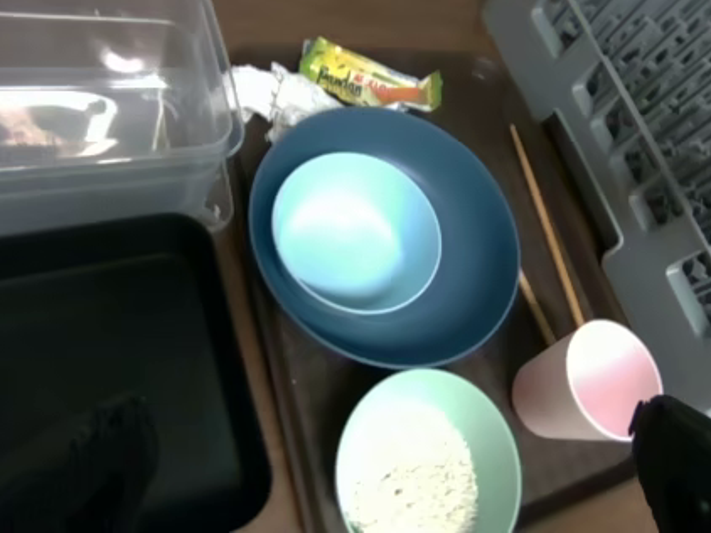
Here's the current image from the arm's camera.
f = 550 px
Are the jaws nearer the snack wrapper located at x=347, y=75 or the bowl located at x=354, y=226?
=> The bowl.
What is the lateral distance, with direction, from the gripper tips to the black tray located at x=22, y=328?
=> 21.8 centimeters left.
how far is the black tray located at x=22, y=328 in front of gripper along the direction its pointing
=> 18.9 centimeters.
